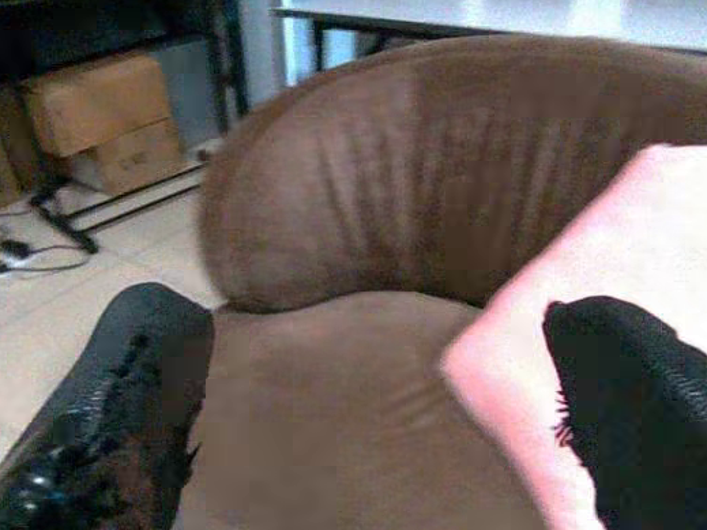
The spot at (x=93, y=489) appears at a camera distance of 62 mm.
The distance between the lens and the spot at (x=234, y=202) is 749 mm.
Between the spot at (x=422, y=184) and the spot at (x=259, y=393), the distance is 374 mm.
